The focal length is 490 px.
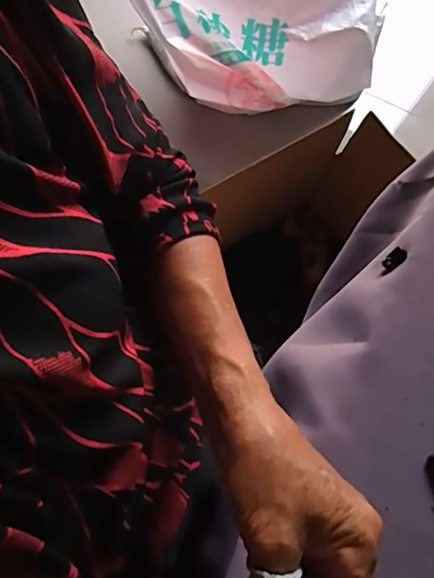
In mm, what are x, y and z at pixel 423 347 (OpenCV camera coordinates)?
(149, 41, 375)

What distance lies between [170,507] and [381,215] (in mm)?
320

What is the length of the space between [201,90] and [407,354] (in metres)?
0.69

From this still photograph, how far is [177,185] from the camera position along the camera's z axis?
324 millimetres

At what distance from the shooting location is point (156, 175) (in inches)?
12.35

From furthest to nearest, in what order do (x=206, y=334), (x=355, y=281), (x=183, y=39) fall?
(x=183, y=39) > (x=355, y=281) > (x=206, y=334)

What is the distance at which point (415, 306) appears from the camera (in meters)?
0.39

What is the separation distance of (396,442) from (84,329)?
0.24 m

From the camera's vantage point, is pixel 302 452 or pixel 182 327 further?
pixel 182 327

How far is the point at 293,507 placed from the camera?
23.0cm

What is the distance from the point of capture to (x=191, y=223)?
0.32 meters

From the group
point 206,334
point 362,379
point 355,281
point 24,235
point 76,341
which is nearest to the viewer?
point 24,235

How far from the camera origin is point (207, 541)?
418 mm

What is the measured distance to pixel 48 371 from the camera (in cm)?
20.5

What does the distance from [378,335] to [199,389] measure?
165mm

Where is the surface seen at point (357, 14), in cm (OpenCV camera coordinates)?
(22.7, -44.7, 77.3)

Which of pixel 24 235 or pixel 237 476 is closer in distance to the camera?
pixel 24 235

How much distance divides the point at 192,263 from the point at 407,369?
18.1 centimetres

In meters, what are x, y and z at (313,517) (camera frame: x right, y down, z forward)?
(0.042, 0.101, 0.234)

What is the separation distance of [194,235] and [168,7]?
65.1 centimetres

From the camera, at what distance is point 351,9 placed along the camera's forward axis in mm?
772

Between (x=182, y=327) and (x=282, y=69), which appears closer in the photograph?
(x=182, y=327)

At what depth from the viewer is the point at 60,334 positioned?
0.21 metres
